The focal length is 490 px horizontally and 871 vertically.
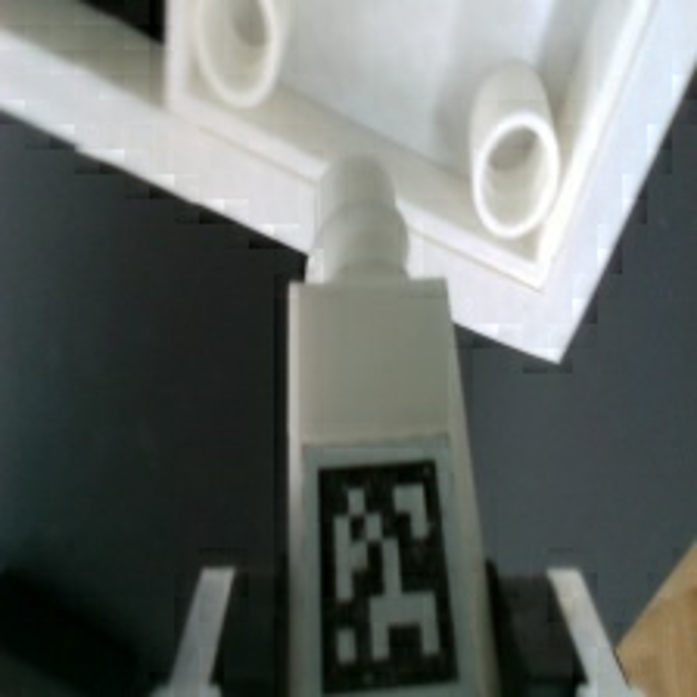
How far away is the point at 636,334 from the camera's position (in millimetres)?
259

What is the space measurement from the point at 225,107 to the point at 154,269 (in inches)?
3.66

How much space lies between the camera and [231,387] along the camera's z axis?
29.6 cm

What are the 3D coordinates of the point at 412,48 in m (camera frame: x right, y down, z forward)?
(0.025, -0.070, 0.209)

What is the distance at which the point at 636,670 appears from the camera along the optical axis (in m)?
1.682

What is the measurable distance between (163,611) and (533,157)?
13.20 inches

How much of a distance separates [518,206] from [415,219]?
4.4 centimetres

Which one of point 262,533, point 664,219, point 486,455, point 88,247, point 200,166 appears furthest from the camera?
point 262,533

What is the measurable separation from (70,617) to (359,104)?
35.5cm

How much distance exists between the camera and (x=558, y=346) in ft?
0.755

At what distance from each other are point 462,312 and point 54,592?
356 mm

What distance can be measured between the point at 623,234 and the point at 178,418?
0.257 meters

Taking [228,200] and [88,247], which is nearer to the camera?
[228,200]

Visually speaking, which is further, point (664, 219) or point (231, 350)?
point (231, 350)

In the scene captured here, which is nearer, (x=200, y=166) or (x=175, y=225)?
(x=200, y=166)

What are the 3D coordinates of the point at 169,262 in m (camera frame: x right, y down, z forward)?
(-0.099, -0.024, 0.265)

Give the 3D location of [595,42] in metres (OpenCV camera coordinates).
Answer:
(0.095, -0.066, 0.193)

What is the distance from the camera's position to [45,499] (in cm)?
34.9

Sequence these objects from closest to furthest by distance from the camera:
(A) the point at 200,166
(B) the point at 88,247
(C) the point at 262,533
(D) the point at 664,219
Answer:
(A) the point at 200,166
(D) the point at 664,219
(B) the point at 88,247
(C) the point at 262,533

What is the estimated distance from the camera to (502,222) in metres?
0.207

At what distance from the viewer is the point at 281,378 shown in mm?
290

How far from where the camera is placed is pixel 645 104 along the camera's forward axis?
18.4 centimetres

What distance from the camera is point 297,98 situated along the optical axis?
21.9 cm
